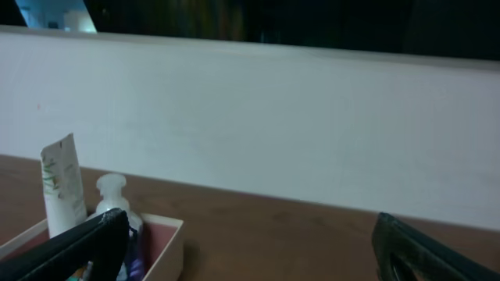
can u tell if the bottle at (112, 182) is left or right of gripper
Left!

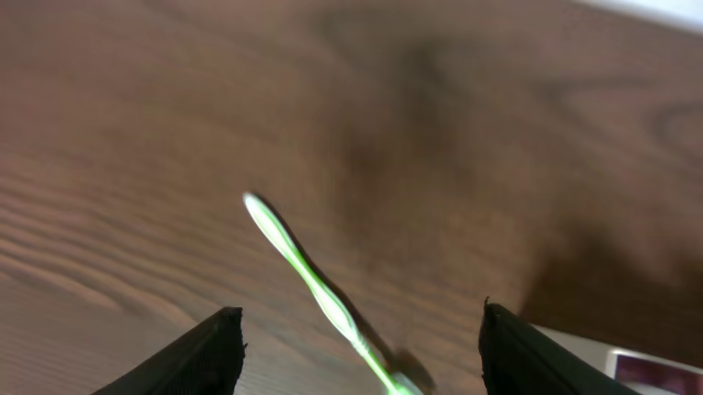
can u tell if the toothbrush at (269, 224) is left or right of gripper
Left!

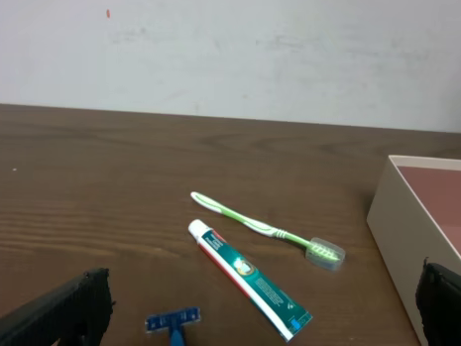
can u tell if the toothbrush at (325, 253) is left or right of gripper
Right!

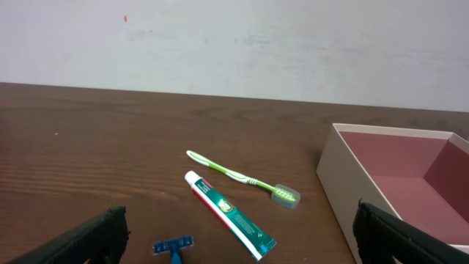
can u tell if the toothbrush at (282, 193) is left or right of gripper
Right!

